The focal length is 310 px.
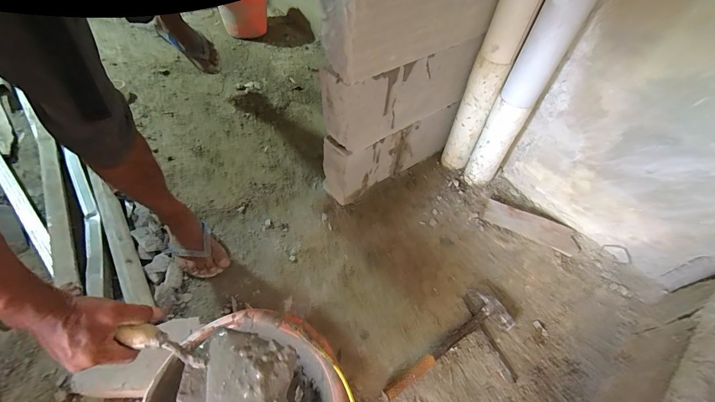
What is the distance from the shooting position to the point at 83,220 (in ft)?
2.553

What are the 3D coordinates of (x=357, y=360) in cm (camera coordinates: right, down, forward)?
(0.1, 34.5, 67.6)

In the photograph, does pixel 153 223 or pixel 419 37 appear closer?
pixel 419 37

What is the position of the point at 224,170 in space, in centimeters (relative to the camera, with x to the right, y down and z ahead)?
(-42.0, -9.5, 98.8)

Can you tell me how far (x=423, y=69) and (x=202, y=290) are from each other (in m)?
0.745

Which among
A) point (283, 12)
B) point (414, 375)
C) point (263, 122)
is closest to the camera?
point (414, 375)

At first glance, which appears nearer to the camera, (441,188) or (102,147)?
(102,147)

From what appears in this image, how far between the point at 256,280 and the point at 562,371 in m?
0.731

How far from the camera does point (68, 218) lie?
0.758 m

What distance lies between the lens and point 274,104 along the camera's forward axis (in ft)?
4.016

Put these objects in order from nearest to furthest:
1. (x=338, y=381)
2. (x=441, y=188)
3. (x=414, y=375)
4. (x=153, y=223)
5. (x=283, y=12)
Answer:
(x=338, y=381), (x=414, y=375), (x=153, y=223), (x=441, y=188), (x=283, y=12)

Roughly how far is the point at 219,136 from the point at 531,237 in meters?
1.045

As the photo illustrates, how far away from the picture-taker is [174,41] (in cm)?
104.6

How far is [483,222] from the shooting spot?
92.0cm

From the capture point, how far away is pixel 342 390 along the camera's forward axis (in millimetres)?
471

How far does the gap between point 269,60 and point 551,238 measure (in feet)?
4.341

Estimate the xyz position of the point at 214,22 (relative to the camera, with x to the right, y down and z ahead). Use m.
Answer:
(-0.725, -0.904, 1.580)

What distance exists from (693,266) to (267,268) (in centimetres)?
100.3

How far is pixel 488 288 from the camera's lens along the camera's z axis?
2.609 feet

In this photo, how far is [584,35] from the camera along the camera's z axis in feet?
2.257

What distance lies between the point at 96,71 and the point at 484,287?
89.1cm

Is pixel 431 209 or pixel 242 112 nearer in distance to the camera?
pixel 431 209

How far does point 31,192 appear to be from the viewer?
85.9 centimetres
